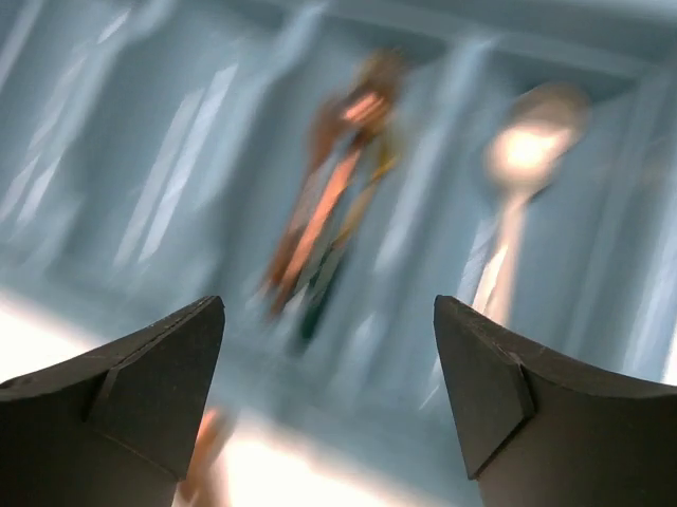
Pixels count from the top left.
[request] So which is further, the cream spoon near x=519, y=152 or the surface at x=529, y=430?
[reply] the cream spoon near x=519, y=152
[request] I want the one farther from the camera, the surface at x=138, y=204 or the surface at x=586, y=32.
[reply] the surface at x=138, y=204
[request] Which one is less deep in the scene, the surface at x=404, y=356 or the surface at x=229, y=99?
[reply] the surface at x=404, y=356
